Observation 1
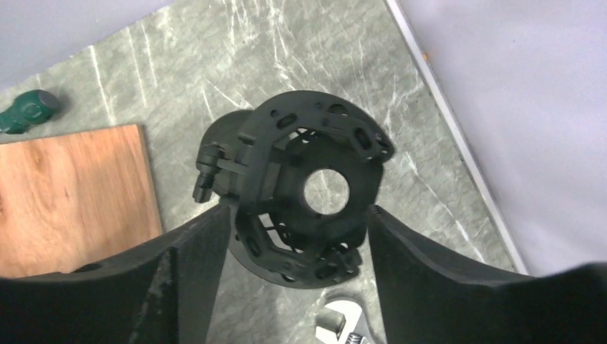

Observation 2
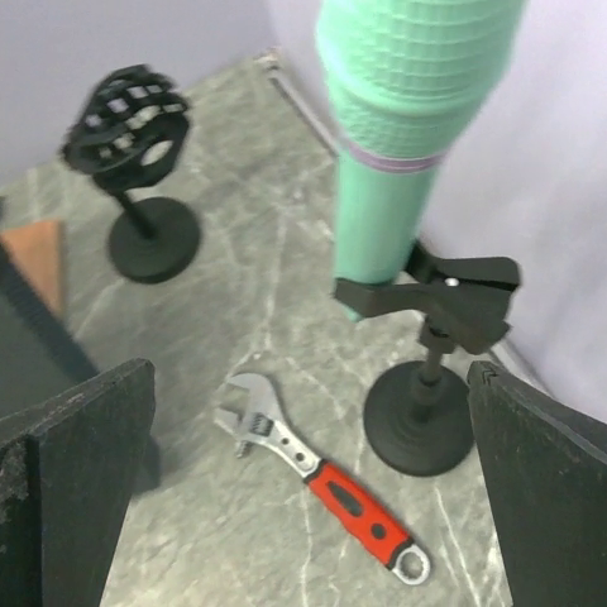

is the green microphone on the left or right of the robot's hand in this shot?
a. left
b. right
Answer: b
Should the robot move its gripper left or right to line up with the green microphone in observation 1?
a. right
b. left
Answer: b
